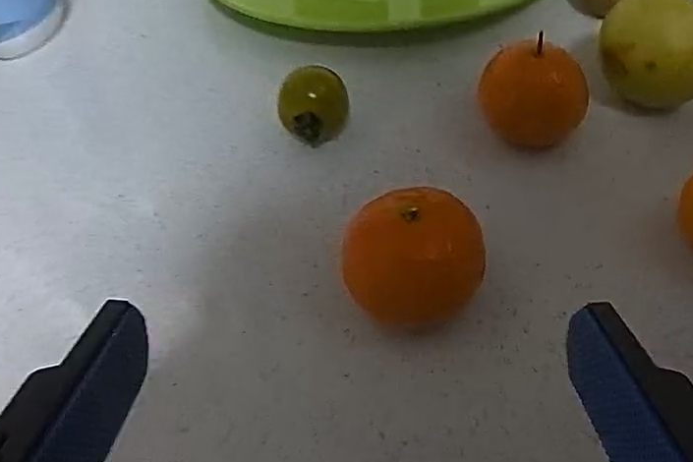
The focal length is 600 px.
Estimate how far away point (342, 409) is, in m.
0.16
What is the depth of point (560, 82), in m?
0.20
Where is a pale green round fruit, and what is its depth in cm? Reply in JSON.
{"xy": [656, 39], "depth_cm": 20.5}
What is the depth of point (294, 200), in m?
0.22
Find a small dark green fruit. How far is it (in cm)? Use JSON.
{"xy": [312, 101], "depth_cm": 22.2}
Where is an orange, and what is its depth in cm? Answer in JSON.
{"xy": [415, 248], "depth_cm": 16.0}
